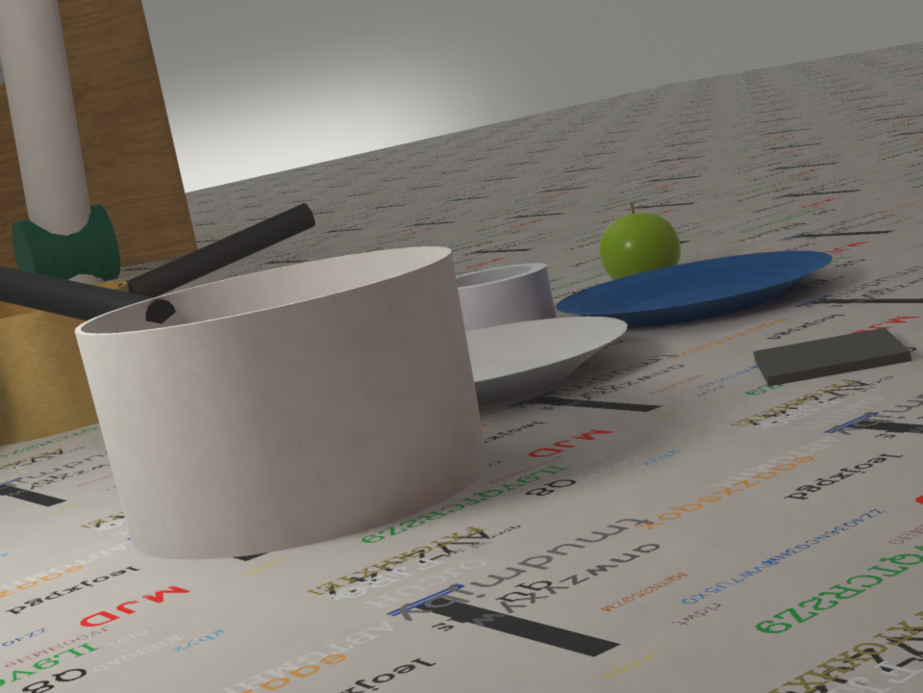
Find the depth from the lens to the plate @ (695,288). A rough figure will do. around 129 centimeters
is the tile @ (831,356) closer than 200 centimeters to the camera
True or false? true
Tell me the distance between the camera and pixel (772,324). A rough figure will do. around 110 centimeters
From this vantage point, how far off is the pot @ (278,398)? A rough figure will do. around 76 centimeters
